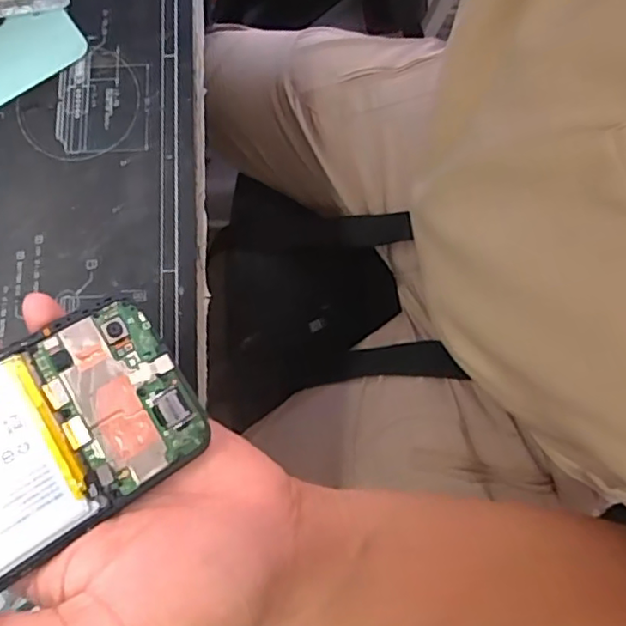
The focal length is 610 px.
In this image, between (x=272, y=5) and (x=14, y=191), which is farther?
(x=272, y=5)

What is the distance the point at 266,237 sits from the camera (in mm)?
648

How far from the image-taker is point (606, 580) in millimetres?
308

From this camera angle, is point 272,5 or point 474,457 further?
point 272,5

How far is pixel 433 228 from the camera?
43.3 cm

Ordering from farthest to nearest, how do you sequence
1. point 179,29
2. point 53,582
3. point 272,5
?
point 272,5
point 179,29
point 53,582

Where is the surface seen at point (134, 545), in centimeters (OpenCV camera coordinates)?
(-6.1, 7.6, 20.6)

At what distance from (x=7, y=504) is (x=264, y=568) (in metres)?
0.09

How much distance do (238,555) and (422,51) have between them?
1.604 ft

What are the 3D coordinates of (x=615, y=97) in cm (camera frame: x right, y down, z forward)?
(10.6, -7.9, 23.3)

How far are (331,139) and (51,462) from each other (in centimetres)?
43.4

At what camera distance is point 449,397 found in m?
0.52

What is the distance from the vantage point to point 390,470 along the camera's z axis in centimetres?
50.9

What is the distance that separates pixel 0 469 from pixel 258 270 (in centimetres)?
45.5

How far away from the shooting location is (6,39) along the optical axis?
1.029 ft

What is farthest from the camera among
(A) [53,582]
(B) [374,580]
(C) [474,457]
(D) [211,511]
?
(C) [474,457]

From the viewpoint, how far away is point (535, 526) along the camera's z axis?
320 millimetres

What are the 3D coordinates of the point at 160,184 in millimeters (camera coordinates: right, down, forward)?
(-84, -70, 314)

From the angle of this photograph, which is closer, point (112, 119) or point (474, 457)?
point (112, 119)

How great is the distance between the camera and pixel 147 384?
0.24 meters

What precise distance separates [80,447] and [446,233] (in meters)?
0.28

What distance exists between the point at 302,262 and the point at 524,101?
376 millimetres

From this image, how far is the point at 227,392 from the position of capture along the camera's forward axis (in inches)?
24.68
